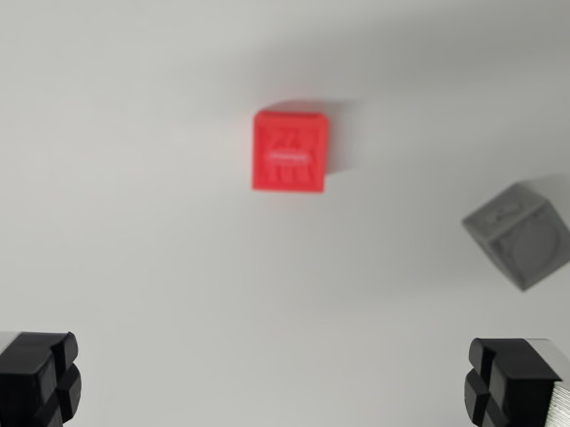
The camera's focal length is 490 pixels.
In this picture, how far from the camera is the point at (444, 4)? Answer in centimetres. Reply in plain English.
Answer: 37.6 cm, roughly.
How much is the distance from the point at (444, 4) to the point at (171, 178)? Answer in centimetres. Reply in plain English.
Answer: Close to 25.5 cm.
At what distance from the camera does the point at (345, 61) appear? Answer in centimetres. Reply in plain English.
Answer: It's 38.9 cm away.
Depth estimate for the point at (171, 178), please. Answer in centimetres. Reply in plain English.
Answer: The point at (171, 178) sits about 41.7 cm away.
